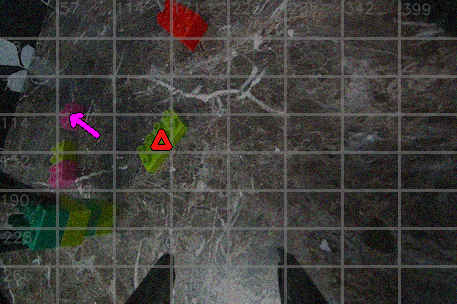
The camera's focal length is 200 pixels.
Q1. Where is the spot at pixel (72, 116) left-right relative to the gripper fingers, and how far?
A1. Left: 24.5 centimetres.

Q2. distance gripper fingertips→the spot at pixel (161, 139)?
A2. 15.1 centimetres.

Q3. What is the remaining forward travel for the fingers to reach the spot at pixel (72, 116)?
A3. 24.5 centimetres.

